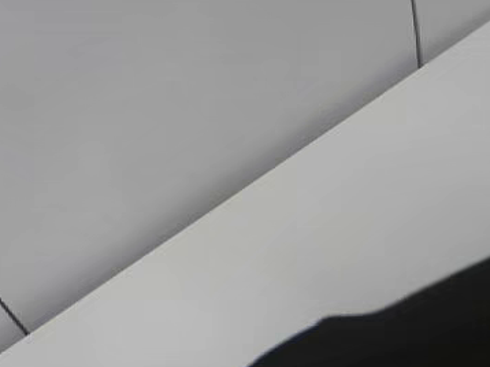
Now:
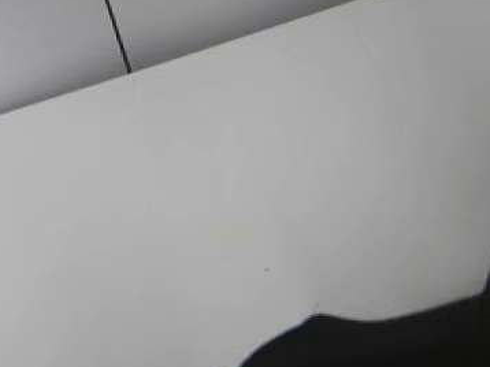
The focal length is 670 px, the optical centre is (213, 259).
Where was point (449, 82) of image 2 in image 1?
[287, 246]
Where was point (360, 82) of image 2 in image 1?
[212, 268]
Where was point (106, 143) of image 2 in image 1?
out of view
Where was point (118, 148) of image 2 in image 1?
out of view
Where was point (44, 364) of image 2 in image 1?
out of view
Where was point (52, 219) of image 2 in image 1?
out of view
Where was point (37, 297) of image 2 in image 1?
out of view
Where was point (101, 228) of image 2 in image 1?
out of view
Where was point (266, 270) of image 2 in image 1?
out of view
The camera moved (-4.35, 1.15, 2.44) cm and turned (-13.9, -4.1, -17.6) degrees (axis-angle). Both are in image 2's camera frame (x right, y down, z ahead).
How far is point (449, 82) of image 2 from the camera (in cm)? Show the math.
In image 1: (287, 246)
Lens distortion: small
With the camera's turn undone = (287, 246) rotated by (13.9, 4.1, 17.6) degrees = (365, 113)
Disparity in x = 365 − 449 = -84 px
Pixels from centre = 365 − 213 = 152 px
Depth = (focal length × move right − pixels from centre × move ahead) ÷ disparity = (670 × (-4.35) − 152 × 2.44) ÷ (-84) = (-2914.5 − 370.88) ÷ (-84) = -3285.38 ÷ (-84) = 39.1 cm
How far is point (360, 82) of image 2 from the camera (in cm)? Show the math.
In image 1: (212, 268)
Lens distortion: small
With the camera's turn undone = (212, 268) rotated by (13.9, 4.1, 17.6) degrees = (283, 112)
Disparity in x = 283 − 360 = -77 px
Pixels from centre = 283 − 213 = 70 px
Depth = (focal length × move right − pixels from centre × move ahead) ÷ disparity = (670 × (-4.35) − 70 × 2.44) ÷ (-77) = (-2914.5 − 170.8) ÷ (-77) = -3085.3 ÷ (-77) = 40.1 cm
